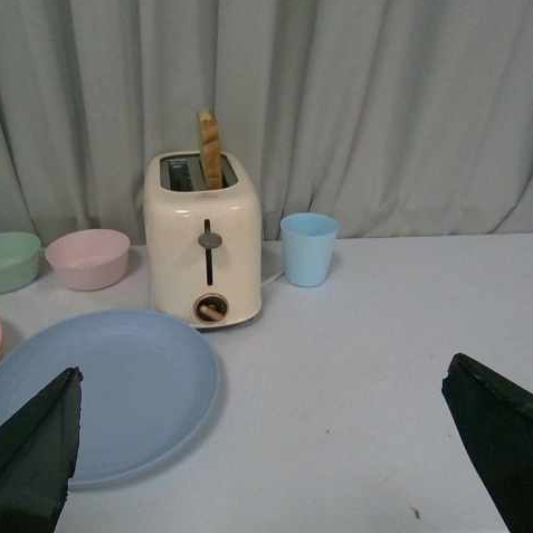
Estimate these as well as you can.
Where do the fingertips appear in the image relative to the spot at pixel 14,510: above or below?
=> above
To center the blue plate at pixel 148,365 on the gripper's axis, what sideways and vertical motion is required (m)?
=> 0.075 metres left and 0.261 metres down
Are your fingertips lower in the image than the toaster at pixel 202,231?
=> yes
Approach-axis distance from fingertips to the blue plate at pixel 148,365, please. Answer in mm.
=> 289 millimetres
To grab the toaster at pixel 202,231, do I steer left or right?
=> left
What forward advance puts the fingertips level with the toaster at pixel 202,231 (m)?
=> 0.343 metres
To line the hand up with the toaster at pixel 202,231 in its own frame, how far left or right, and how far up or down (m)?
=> 0.016 metres left and 0.127 metres down
